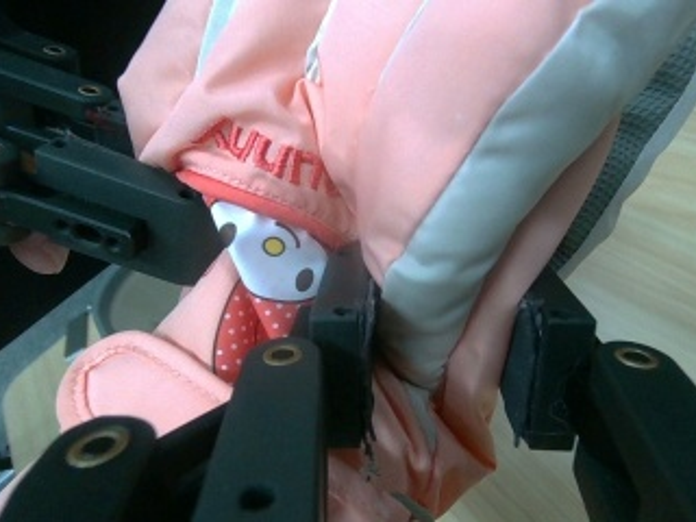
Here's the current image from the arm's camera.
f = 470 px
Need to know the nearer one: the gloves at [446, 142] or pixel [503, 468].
The gloves at [446, 142].
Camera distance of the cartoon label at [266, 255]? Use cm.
Around 8.7 cm.
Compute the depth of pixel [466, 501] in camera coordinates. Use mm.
Around 248 mm.
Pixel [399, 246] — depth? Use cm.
Around 7.6 cm.
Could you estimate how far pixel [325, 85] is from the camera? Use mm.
Around 84 mm.
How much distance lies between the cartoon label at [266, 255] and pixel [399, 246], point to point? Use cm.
Around 2.6 cm.
